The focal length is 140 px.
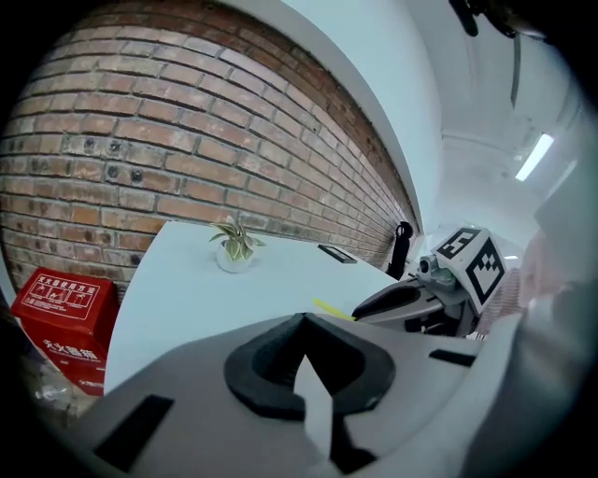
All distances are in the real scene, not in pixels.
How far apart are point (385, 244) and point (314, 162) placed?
4.113 ft

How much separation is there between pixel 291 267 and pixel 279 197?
10.65 inches

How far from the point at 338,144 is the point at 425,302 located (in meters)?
0.648

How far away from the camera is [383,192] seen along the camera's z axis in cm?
92.8

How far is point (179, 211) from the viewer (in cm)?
31.8

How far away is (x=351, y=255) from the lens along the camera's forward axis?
2.280 feet

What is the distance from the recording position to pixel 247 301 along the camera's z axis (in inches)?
7.26

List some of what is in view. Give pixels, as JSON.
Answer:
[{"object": "knife", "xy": [329, 310]}]

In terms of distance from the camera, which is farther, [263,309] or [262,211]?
[262,211]

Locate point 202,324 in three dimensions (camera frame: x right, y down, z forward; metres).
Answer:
(-0.105, 0.091, 0.121)

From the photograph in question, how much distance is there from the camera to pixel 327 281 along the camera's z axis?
0.335 m

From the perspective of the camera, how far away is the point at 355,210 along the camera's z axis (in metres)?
0.795

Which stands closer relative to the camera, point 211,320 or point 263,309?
point 211,320

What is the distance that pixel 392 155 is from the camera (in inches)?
28.49

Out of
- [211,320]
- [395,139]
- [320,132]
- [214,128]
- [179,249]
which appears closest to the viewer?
[211,320]

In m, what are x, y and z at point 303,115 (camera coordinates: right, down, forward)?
(0.012, -0.443, 0.400)

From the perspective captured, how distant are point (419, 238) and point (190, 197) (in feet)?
12.329

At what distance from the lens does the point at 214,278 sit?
197 mm
